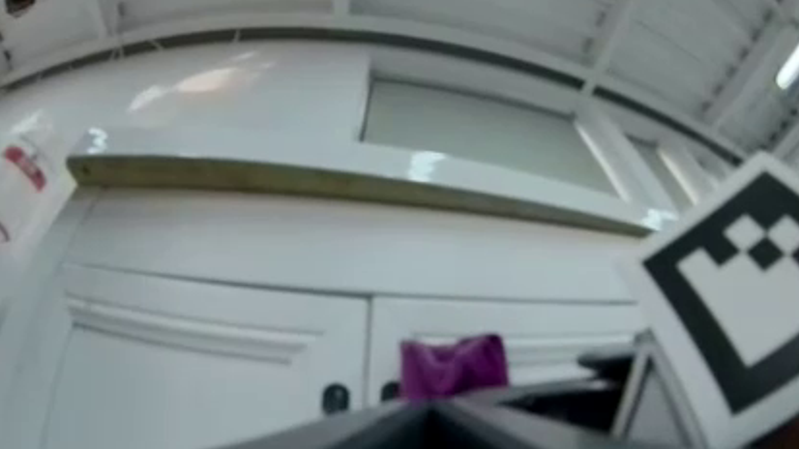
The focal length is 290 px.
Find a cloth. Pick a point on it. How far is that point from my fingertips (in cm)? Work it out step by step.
Where the fingertips would meet: pixel (446, 389), depth ≈ 11.0 cm
Cloth: pixel (455, 366), depth ≈ 14.8 cm
Ahead = object depth − fingertip depth = 14.8 − 11.0 = 3.8 cm
Right of the fingertips ≈ 0.7 cm
Down from the fingertips ≈ 0.5 cm
Total distance = √(ahead² + right² + down²) = √(3.8² + 0.7² + 0.5²) = 3.9 cm
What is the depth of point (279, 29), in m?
1.575
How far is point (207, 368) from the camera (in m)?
0.160
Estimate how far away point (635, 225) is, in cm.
31.5
